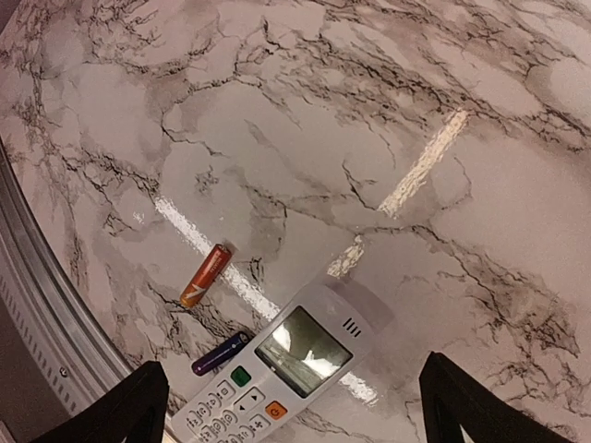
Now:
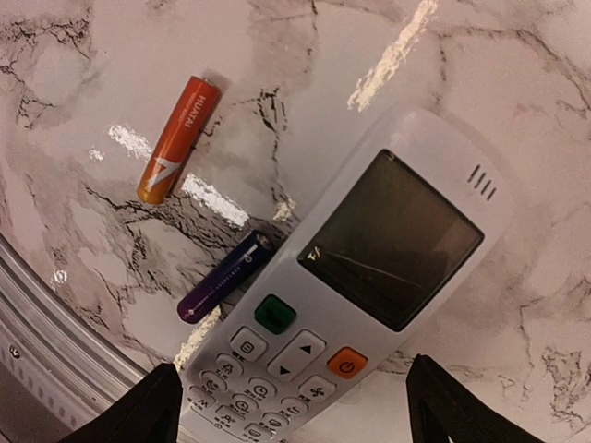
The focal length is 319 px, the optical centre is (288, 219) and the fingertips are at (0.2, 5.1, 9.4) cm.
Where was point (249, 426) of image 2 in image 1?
[219, 442]
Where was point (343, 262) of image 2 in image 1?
[276, 356]
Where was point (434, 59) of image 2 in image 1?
[349, 249]
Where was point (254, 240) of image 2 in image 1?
[238, 337]
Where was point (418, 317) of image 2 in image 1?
[314, 392]
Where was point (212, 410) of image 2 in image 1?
[200, 428]
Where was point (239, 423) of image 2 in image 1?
[214, 438]
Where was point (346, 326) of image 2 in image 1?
[276, 389]
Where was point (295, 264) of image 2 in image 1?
[252, 353]
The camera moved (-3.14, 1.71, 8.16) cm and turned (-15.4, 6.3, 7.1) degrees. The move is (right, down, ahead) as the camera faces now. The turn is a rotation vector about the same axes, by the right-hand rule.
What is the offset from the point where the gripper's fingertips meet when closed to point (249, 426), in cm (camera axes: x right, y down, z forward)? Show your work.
Match in image 1: (219, 442)
Lens distortion: too large to triangulate
Estimated depth ≈ 9.8 cm
Right of the camera ≈ -1.4 cm
Down from the camera ≈ 7.5 cm
Offset = (right, down, depth) - fingertips = (-1.4, 7.5, 9.8) - (0.2, 5.1, 9.4) = (-1.6, 2.4, 0.4) cm
Between the fingers? no
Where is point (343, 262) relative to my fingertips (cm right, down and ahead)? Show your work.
Match in image 1: (276, 356)
Lens distortion: small
With the camera's turn undone = (276, 356) rotated by (15.4, -6.3, -7.1) degrees = (254, 266)
Parallax in x = 254 - 343 = -89 px
Pixels from centre = 254 - 288 = -34 px
Depth = (focal length * move right - pixels from centre * move ahead) / parallax = (319 * (-3.14) - (-34) * 8.16) / (-89) = (-1001.66 - (-277.44)) / (-89) = -724.22 / (-89) = 8.1 cm
Right of the camera = (x - centre x) * depth / focal length = (343 - 288) * 8.1 / 319 = 1.4 cm
Down from the camera = (y - centre y) * depth / focal length = (262 - 219) * 8.1 / 319 = 1.1 cm
Offset = (right, down, depth) - fingertips = (1.4, 1.1, 8.1) - (0.2, 5.1, 9.4) = (1.2, -4.0, -1.3) cm
Between the fingers? no
